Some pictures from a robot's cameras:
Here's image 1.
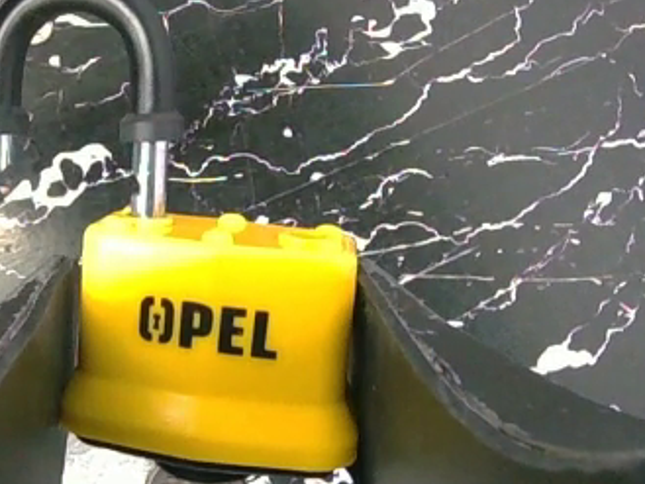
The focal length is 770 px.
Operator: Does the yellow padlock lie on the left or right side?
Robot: left
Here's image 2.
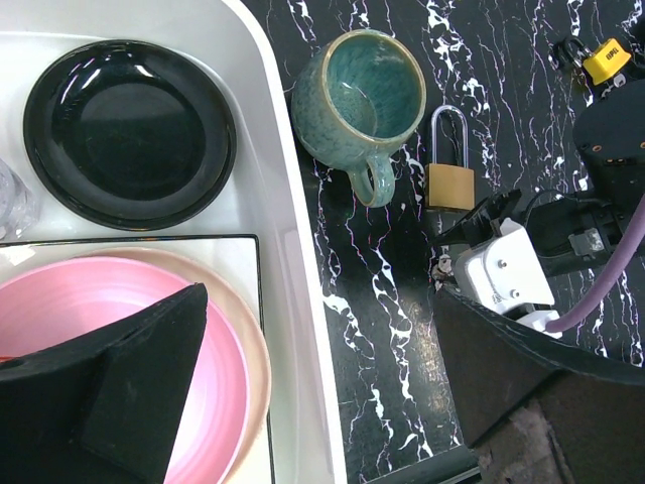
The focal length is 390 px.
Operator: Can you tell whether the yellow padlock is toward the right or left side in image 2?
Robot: right
